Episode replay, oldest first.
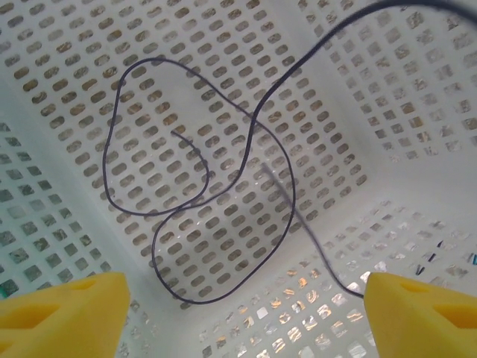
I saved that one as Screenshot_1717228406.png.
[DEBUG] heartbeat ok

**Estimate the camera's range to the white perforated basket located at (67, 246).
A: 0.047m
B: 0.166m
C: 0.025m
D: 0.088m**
B

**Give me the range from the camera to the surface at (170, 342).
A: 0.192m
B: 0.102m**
A

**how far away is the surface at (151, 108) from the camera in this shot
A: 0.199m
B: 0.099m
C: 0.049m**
A

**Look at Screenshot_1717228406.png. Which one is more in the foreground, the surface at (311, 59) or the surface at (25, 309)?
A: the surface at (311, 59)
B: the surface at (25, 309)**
B

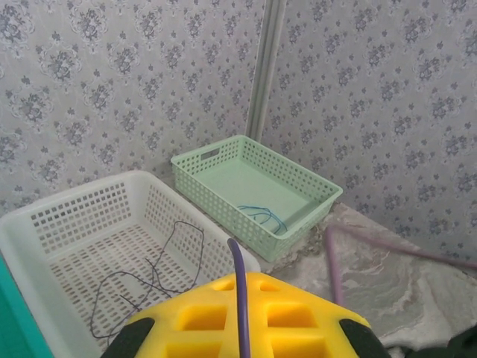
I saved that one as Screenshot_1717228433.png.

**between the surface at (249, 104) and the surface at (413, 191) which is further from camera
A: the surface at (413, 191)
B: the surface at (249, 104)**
B

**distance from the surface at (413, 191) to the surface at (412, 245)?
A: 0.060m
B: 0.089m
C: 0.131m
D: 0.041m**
C

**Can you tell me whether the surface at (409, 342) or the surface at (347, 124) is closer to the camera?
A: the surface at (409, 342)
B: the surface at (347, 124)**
A

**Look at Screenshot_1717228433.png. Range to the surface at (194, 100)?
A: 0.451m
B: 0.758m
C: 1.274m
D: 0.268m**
B

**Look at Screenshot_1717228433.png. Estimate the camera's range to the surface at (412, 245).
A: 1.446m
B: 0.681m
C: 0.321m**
B

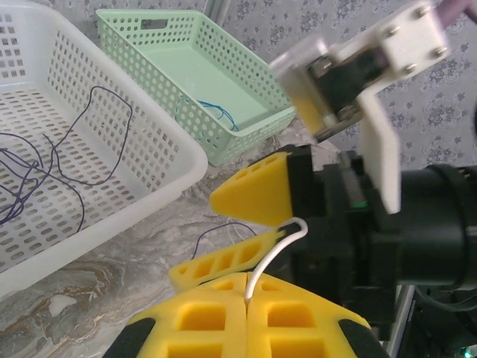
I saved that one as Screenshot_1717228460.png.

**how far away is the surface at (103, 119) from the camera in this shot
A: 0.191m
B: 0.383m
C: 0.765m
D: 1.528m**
B

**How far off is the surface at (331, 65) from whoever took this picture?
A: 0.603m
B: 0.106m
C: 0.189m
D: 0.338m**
B

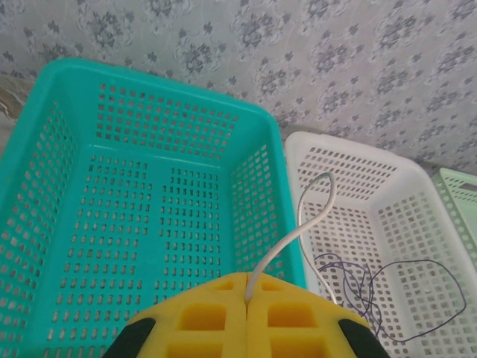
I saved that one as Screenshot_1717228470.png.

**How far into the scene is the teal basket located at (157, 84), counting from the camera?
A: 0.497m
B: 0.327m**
B

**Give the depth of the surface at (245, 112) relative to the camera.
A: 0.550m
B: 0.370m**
B

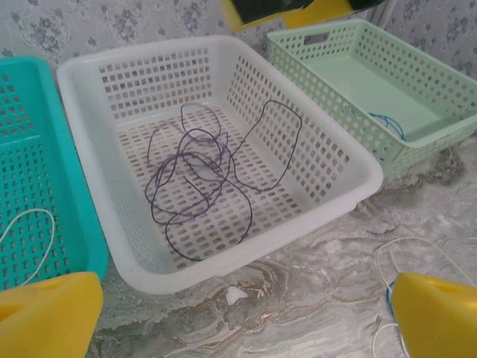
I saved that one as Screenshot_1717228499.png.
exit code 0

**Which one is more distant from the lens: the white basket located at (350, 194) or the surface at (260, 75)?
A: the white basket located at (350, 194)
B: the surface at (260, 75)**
B

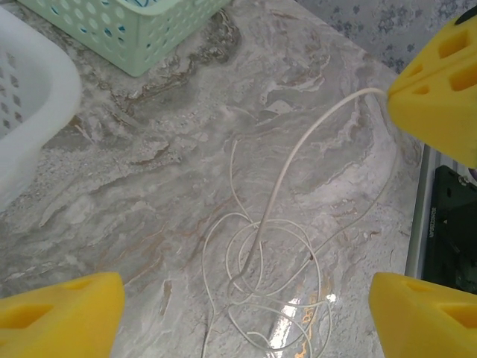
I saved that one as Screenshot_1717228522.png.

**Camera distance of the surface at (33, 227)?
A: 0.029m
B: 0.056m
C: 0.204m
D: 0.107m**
C

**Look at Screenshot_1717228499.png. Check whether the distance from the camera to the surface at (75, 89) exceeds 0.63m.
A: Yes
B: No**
B

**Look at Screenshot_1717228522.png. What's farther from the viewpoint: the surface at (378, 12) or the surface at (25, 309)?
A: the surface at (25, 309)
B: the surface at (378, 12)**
B

